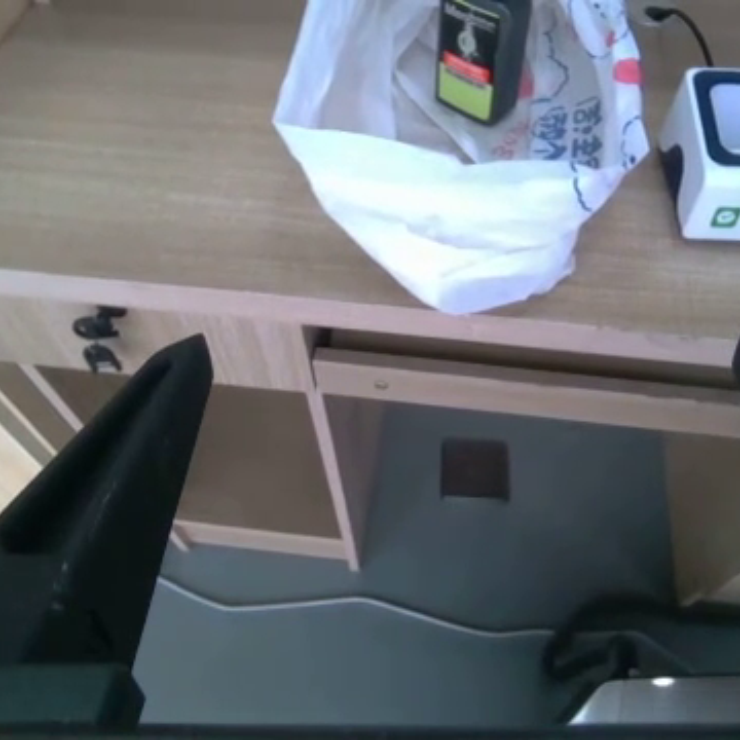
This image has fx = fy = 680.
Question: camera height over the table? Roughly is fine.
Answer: About 0.35 meters.

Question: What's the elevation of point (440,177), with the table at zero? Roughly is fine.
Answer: About 0.08 meters.

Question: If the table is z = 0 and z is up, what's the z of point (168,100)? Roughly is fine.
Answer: About 0.00 meters.

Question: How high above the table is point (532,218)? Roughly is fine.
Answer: About 0.05 meters.

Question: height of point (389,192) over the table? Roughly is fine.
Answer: About 0.07 meters.

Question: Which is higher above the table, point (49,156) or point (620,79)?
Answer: Point (620,79).

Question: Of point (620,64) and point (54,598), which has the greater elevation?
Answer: Point (54,598).

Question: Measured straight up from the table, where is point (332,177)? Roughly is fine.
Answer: About 0.07 meters.

